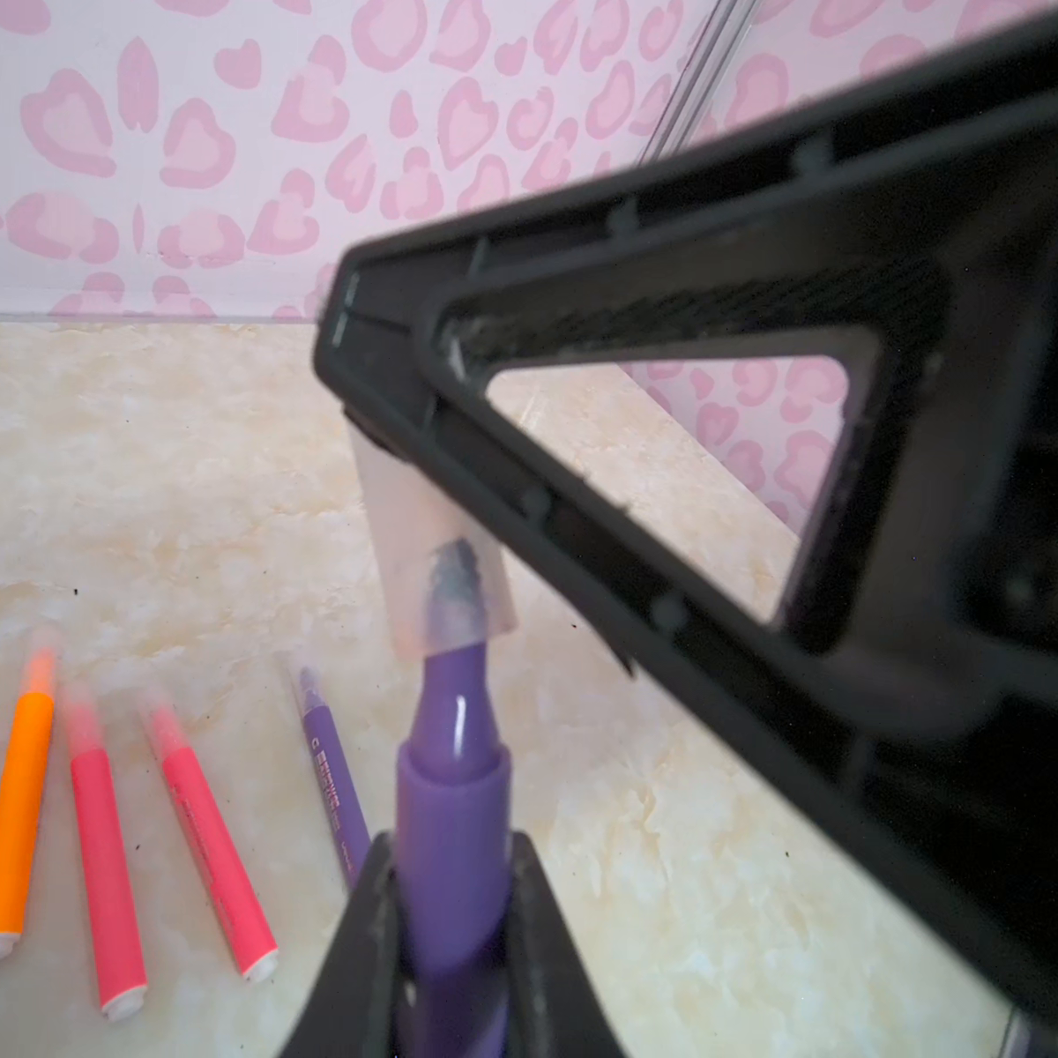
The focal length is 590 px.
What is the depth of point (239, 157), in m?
0.50
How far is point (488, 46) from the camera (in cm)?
55.9
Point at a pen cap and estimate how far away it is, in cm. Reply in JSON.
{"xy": [420, 526], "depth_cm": 7.2}
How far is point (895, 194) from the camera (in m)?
0.04
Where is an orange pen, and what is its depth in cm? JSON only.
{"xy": [3, 897], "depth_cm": 22.4}
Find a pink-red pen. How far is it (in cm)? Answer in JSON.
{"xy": [120, 967], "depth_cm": 22.5}
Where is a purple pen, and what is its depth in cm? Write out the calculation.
Position in the image: (455, 762)
Endpoints: (396, 798), (508, 800)
Size in pixels = sqrt((508 - 396)**2 + (800 - 798)**2) = 112 px
True size ~ 1.4 cm
Depth = focal length * true size / size in pixels = 590 * 1.4 / 112 = 7.4 cm
